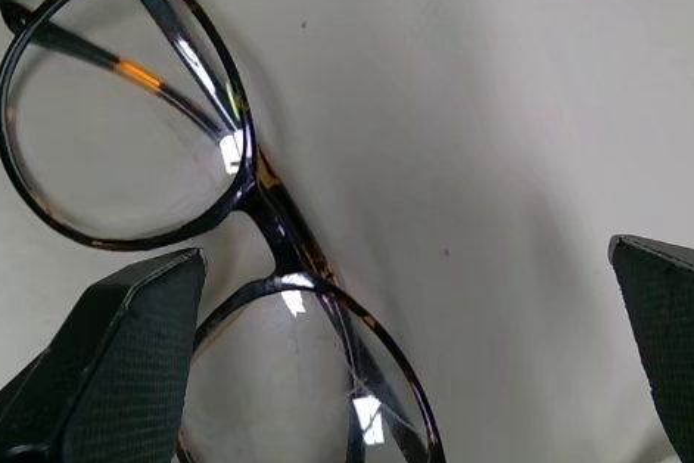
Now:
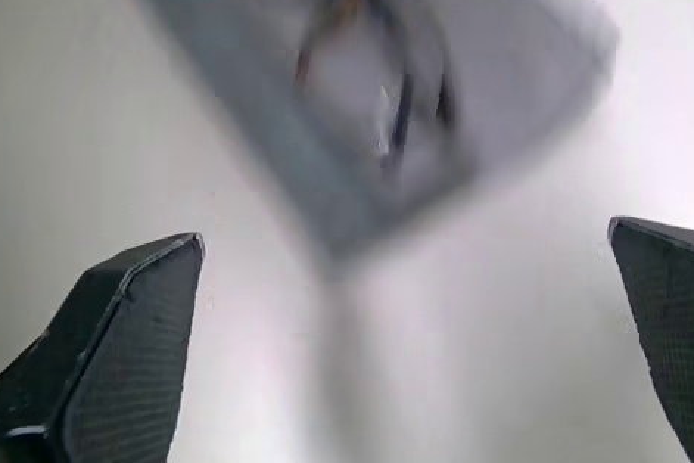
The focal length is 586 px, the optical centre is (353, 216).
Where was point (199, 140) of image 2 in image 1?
out of view
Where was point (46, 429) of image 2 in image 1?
on the gripper
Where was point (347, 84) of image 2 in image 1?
out of view
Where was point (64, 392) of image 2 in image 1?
on the gripper
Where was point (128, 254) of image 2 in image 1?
on the gripper
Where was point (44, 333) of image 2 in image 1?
on the gripper
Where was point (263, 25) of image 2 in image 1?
out of view
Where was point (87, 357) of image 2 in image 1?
on the gripper
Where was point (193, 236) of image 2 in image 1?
on the gripper
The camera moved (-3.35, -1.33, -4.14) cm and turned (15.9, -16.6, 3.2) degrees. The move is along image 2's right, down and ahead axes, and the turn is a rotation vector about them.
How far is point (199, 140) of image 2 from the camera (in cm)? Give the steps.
In image 1: out of view, so can't triangulate
Estimated depth ≈ 19.6 cm
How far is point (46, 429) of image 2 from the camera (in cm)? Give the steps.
In image 1: it moves with the camera, so can't triangulate
Estimated depth ≈ 5.4 cm
